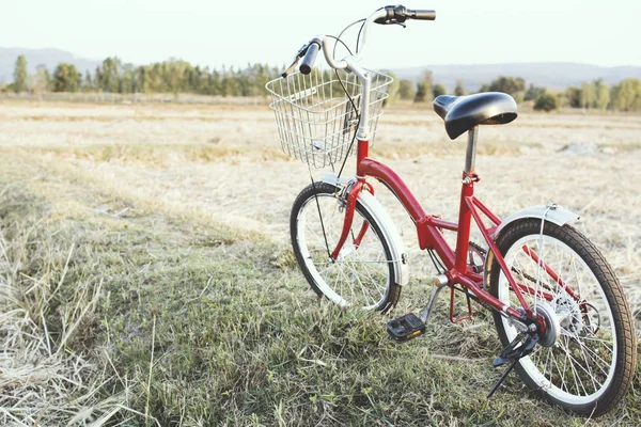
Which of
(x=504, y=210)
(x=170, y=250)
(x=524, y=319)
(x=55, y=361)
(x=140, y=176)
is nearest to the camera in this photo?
(x=524, y=319)

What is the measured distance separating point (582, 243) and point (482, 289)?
605 mm

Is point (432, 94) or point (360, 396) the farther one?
point (432, 94)

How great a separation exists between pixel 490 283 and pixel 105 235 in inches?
142

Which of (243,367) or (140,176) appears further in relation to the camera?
(140,176)

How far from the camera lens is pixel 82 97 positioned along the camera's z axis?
139 feet

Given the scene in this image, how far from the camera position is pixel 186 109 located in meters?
34.8

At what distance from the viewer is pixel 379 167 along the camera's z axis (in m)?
3.09

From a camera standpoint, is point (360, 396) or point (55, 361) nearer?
point (360, 396)

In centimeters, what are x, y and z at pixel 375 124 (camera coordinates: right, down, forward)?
(33, -53, 316)

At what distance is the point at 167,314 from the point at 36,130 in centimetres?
1452

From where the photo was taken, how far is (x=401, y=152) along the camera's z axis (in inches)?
521

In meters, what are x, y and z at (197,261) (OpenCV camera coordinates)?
(-0.99, 0.38, 4.28)

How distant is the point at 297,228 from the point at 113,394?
153 centimetres

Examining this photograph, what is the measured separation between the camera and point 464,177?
2.64m

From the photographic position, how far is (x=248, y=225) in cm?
604

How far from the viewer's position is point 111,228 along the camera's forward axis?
202 inches

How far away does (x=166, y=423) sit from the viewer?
281 cm

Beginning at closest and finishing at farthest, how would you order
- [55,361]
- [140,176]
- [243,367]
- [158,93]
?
[243,367] → [55,361] → [140,176] → [158,93]

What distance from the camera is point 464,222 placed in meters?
2.69

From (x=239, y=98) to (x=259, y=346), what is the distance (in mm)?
51908

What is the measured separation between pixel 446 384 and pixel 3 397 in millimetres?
2554

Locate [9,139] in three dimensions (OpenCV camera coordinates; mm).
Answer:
(-7355, -1754, 12578)
